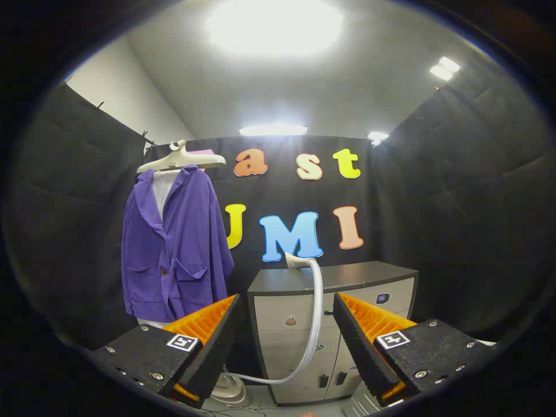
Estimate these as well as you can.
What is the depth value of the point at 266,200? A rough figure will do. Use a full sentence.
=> The distance from the camera to the point at 266,200 comes out to 1.18 meters.
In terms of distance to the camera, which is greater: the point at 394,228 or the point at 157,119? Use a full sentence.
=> For the point at 394,228 versus the point at 157,119, the deeper object is the point at 157,119.
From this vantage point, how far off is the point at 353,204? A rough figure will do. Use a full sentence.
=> Seen from the camera, the point at 353,204 lies at a depth of 1.15 meters.
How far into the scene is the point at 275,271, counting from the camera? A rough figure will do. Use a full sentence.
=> The camera sees the point at 275,271 at a depth of 0.72 meters.
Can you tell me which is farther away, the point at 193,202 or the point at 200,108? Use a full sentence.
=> Comparing the point at 200,108 and the point at 193,202, the more distant object is the point at 200,108.
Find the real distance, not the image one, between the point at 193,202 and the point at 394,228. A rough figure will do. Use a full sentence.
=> The 3D distance between the point at 193,202 and the point at 394,228 comes to 1.05 meters.
